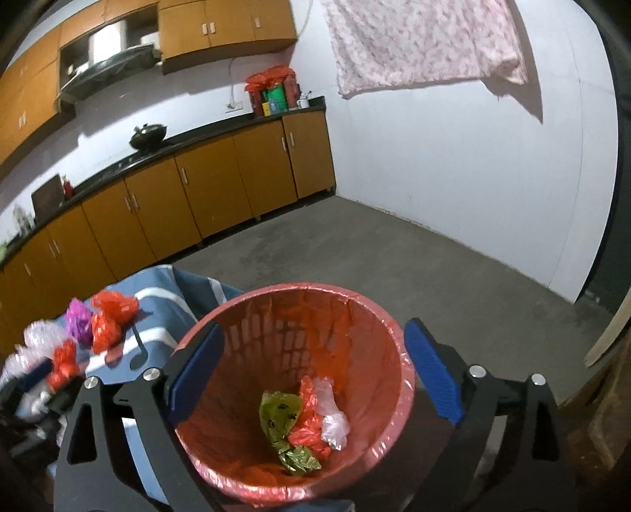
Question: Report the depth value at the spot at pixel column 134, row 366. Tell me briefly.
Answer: Depth: 227 mm.

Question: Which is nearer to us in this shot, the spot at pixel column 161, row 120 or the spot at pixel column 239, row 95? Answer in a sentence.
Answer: The spot at pixel column 161, row 120 is nearer.

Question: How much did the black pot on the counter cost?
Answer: Can't tell from the photo.

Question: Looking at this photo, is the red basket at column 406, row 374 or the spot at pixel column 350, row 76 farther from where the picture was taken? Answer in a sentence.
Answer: The spot at pixel column 350, row 76, it's more distant.

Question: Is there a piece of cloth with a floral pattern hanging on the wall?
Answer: Yes, a pink and white floral cloth hangs on the wall.

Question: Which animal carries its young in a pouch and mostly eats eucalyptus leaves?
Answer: The koala does.

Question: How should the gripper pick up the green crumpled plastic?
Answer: Pinch it gently from above.

